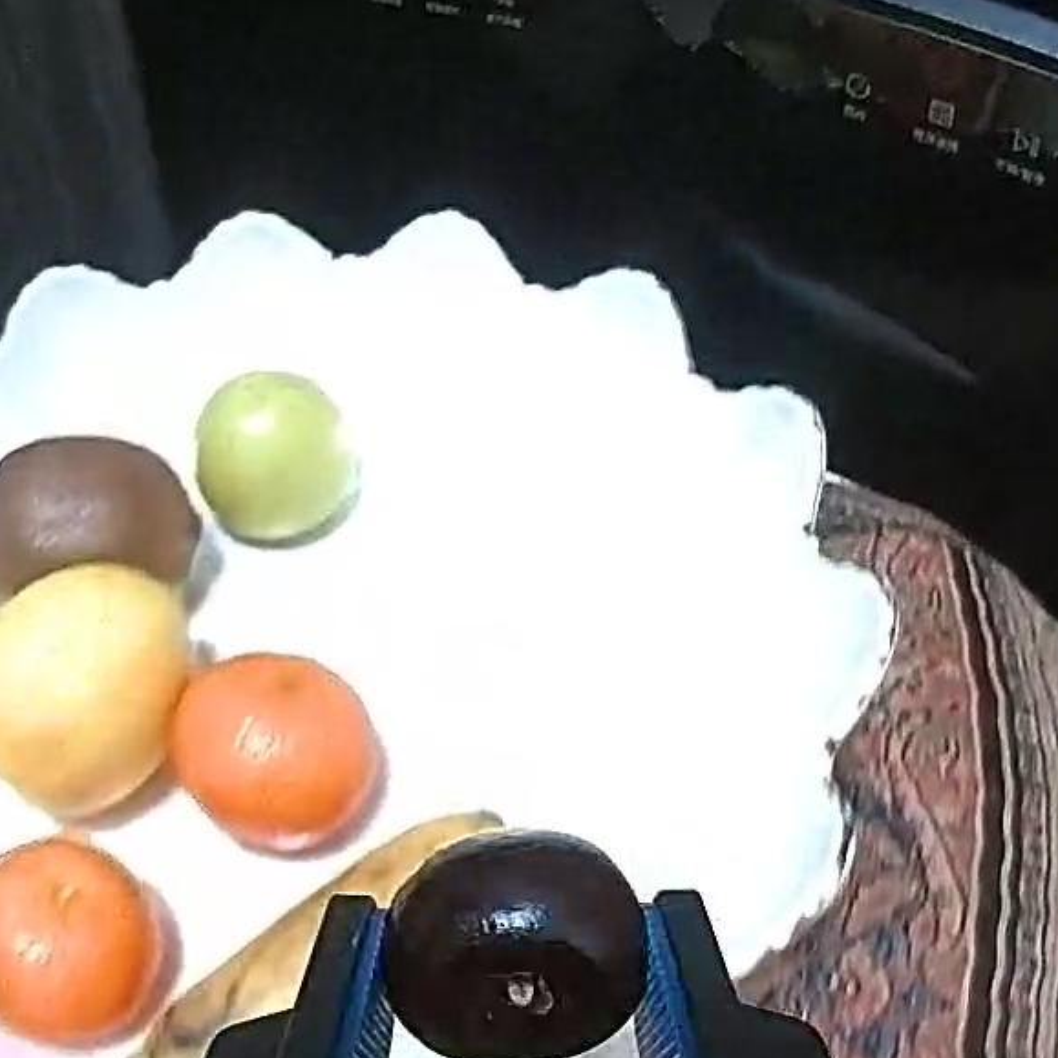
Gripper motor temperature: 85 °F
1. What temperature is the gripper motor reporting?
85 °F
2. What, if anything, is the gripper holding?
It is holding a dark, shiny, rounded object that looks like a fruit.
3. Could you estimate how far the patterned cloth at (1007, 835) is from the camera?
26.8 cm
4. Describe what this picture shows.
A gripper holds a dark round item over a white scalloped plate with several fruits, next to a black panel and a patterned cloth.
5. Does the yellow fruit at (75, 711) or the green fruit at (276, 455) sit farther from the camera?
the green fruit
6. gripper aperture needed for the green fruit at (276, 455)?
4.6 cm
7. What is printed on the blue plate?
The plate is white, not blue.
